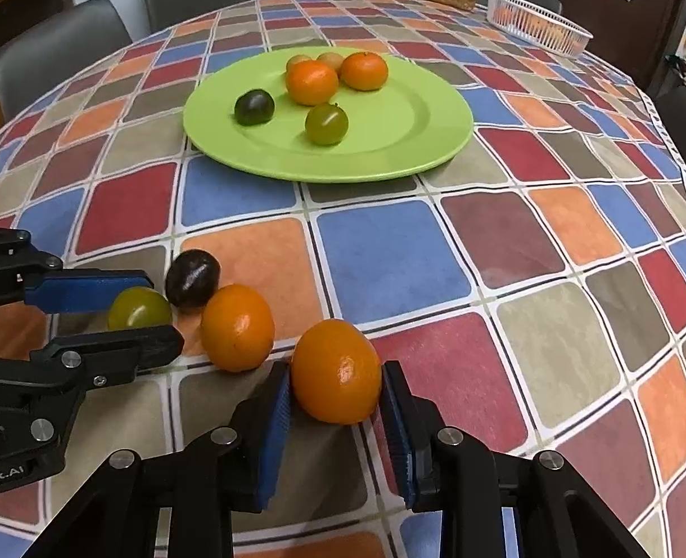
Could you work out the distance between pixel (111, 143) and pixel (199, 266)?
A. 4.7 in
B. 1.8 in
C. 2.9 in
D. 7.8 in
D
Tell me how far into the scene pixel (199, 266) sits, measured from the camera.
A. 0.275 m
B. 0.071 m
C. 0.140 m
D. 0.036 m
C
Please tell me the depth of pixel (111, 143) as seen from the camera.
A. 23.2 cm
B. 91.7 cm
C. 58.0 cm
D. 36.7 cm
A
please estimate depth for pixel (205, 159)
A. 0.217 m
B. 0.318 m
A
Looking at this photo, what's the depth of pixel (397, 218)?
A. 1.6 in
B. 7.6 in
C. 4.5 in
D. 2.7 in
B
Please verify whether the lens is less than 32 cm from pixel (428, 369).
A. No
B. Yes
B
